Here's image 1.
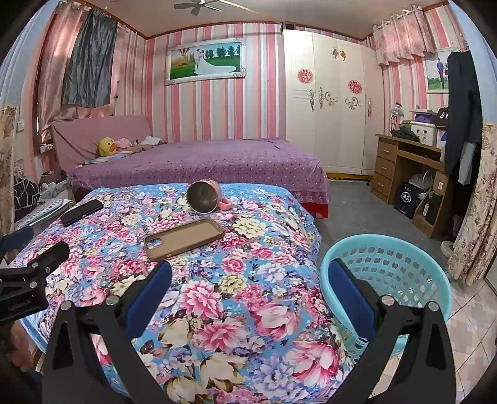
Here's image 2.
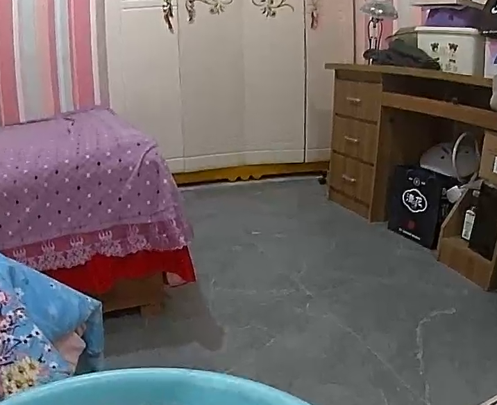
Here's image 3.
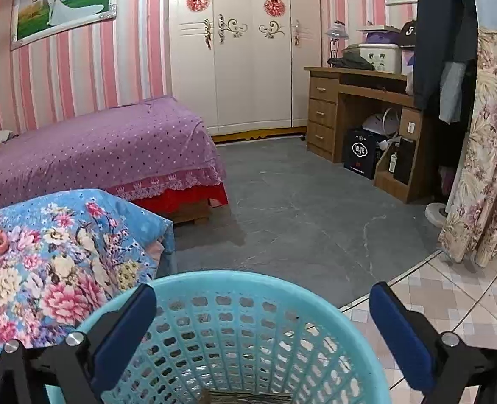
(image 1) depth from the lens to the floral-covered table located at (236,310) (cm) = 20.6
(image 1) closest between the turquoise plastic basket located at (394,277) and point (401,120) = turquoise plastic basket located at (394,277)
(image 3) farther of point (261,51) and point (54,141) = point (261,51)
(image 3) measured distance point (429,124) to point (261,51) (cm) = 174.5
